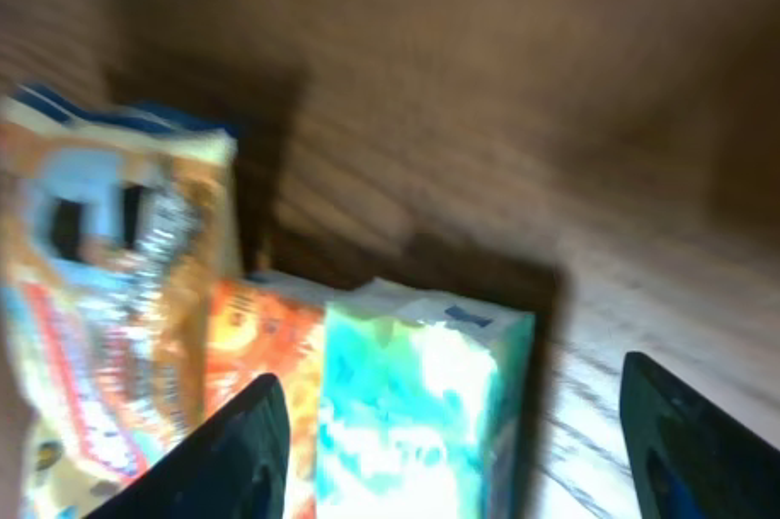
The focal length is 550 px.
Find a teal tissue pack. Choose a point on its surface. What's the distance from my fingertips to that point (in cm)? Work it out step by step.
Where the fingertips would meet: at (436, 413), depth ≈ 9.5 cm
Teal tissue pack: at (426, 347), depth ≈ 13.3 cm
Ahead = object depth − fingertip depth = 13.3 − 9.5 = 3.8 cm
Right of the fingertips ≈ -0.2 cm
Down from the fingertips ≈ -0.2 cm
Straight-line distance = √(ahead² + right² + down²) = √(3.8² + (-0.2)² + (-0.2)²) = 3.8 cm
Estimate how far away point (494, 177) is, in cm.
15.2
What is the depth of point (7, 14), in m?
0.294
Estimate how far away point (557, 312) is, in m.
0.145
